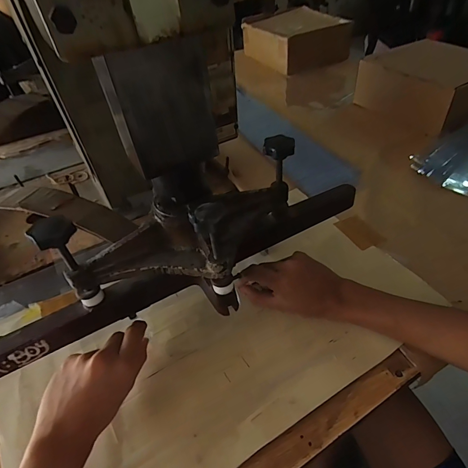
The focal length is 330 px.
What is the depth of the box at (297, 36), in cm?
109.0
